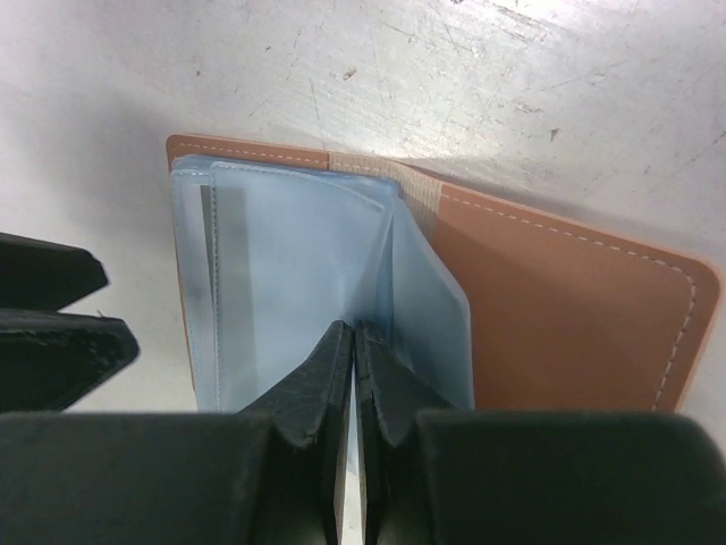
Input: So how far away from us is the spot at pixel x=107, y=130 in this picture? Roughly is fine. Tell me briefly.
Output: About 178 mm.
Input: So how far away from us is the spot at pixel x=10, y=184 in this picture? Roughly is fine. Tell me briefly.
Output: About 216 mm.
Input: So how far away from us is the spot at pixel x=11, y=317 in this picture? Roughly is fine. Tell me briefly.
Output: About 110 mm.
